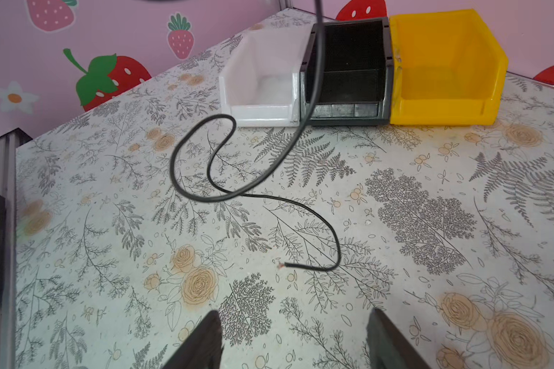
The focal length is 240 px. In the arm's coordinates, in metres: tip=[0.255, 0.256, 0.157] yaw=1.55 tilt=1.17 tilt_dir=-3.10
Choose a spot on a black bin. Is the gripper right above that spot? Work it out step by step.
Black bin: pixel (357, 57)
Going straight down, the gripper lands at: (316, 367)
Gap right in the picture ≈ 0.102 m
Gap up in the picture ≈ 0.418 m
Picture right, in the arm's axes = (cos(yaw), sin(yaw)) = (cos(1.55), sin(1.55)) = (0.021, 1.000)
Picture up, in the arm's axes = (-sin(yaw), cos(yaw)) = (-1.000, 0.021)
Move = gap right × picture right + gap up × picture up = 0.102 × (0.021, 1.000) + 0.418 × (-1.000, 0.021) = (-0.416, 0.111) m
New position = tip + move = (0.255, 0.256) + (-0.416, 0.111) = (-0.161, 0.367) m
Length of the move = √((-0.416)² + 0.111²) = 0.431 m
Lined up (within 0.02 m)? 0.431 ≥ 0.02, so no
